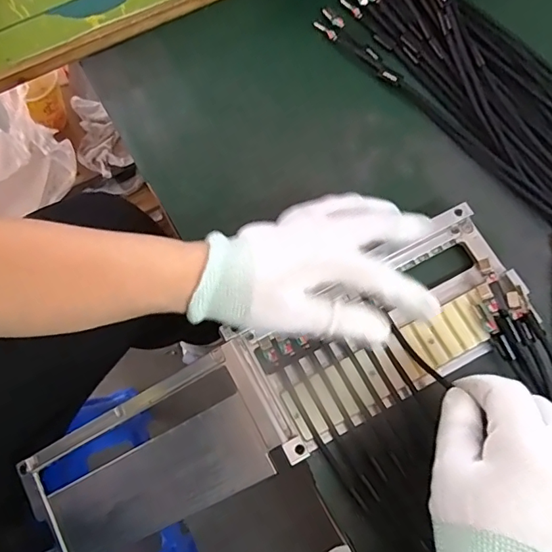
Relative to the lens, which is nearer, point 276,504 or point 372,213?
point 372,213

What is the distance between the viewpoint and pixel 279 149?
15.39 inches

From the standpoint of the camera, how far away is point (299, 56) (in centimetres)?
41.7

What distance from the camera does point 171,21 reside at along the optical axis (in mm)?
417

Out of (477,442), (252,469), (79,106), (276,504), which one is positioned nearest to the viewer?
(477,442)

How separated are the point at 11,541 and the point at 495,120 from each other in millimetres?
536

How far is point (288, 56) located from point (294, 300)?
23.3cm

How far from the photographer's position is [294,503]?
1.09m

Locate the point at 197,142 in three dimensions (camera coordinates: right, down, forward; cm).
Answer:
(-6.4, -10.5, 38.8)

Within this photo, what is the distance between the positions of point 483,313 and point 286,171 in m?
0.17

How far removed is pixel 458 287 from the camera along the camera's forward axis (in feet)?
1.23

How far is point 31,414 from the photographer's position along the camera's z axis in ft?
1.29

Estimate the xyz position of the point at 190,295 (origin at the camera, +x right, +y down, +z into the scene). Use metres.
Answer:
(-0.051, 0.012, 0.285)

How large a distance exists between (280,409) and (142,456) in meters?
0.10

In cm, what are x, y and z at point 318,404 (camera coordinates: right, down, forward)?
(2.6, 8.5, 33.4)

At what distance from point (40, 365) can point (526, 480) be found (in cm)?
34.3

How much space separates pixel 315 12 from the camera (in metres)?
0.43

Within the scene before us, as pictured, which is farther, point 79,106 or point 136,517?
point 79,106

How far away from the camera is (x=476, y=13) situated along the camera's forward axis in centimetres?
44.7

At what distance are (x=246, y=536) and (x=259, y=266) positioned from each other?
0.99 m

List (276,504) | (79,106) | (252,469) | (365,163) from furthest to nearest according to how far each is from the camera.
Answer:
1. (276,504)
2. (79,106)
3. (365,163)
4. (252,469)

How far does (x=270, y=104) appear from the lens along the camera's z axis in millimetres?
400
